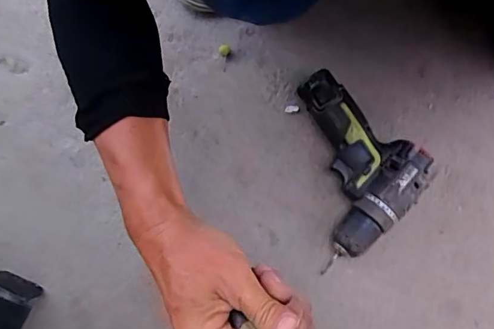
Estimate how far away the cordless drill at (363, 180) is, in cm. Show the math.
Opposite edges: (326, 69), (353, 257)
True span ≈ 21.7 cm
Apparent span = √((353 - 326)² + (257 - 69)²) = 190 px
Focal length ≈ 460 px
Depth = focal length × true span / apparent span = 460 × 21.7 / 190 = 52.5 cm
